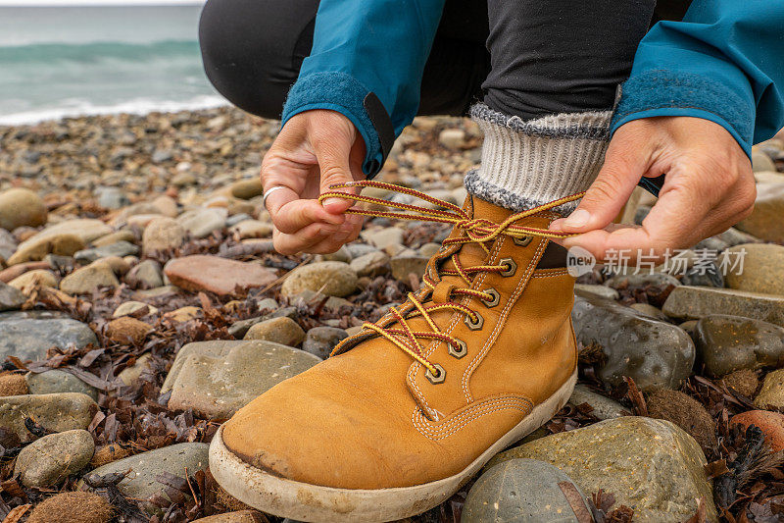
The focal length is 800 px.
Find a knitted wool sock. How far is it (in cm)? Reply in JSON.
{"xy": [538, 157], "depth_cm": 59.8}
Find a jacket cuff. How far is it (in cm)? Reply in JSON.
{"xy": [686, 102], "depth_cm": 50.1}
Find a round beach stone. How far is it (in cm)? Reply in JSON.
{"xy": [523, 495], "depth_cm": 55.7}
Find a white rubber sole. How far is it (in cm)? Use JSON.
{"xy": [357, 500], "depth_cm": 55.2}
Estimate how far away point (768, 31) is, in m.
0.529
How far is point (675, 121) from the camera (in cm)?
50.3
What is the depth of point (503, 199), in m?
0.620
